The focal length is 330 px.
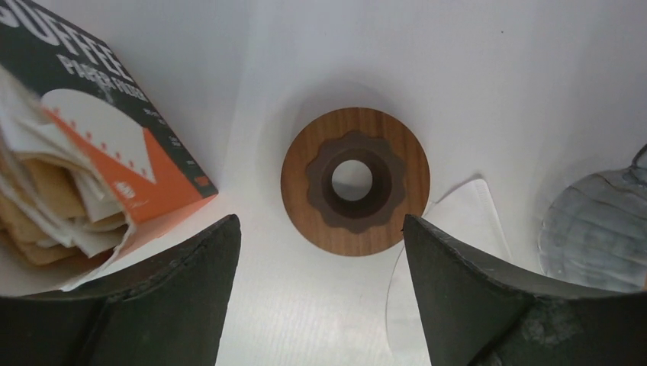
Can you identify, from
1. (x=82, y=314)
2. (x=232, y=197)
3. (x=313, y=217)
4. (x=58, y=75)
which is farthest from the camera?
(x=232, y=197)

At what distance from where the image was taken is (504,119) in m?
0.24

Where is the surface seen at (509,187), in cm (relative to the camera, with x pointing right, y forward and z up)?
(14.0, 24.9, -0.3)

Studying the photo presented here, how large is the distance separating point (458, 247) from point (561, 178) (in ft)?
0.67

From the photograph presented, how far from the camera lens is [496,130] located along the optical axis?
24.4 centimetres

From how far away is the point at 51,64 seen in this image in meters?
0.14

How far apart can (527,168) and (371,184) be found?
0.12 meters

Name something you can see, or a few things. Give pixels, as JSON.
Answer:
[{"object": "dark wooden ring", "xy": [355, 181]}]

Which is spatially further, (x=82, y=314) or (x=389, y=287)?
(x=389, y=287)

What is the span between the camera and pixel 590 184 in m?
0.23

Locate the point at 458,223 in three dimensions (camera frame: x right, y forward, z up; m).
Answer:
(0.102, 0.250, -0.030)

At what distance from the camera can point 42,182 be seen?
0.12m

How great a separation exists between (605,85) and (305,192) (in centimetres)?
23.8

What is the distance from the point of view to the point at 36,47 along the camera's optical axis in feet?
0.43

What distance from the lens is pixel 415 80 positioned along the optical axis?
0.24m

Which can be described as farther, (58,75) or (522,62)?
(522,62)

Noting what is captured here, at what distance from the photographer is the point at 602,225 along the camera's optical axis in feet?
0.67

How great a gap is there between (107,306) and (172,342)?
3.1 centimetres
